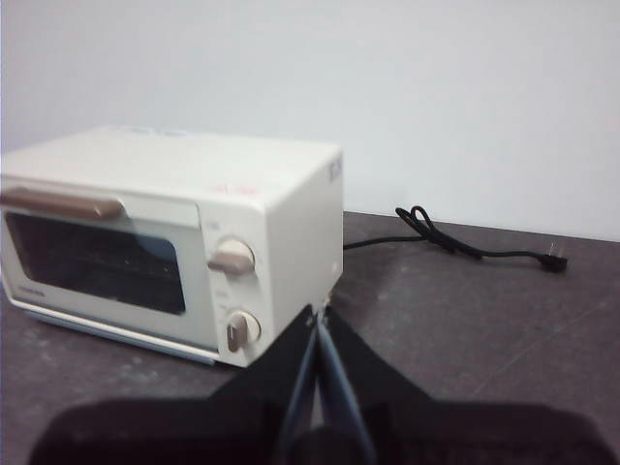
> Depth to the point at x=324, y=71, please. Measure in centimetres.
Roughly 75.7 centimetres.
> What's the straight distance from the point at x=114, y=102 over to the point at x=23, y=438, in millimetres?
Roughly 707 millimetres.
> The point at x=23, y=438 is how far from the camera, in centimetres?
Roughly 39.1 centimetres.
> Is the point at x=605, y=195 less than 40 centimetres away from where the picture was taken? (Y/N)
N.
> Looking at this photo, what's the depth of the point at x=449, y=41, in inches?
Roughly 26.7 inches.
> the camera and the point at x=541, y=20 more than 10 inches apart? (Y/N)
Y.
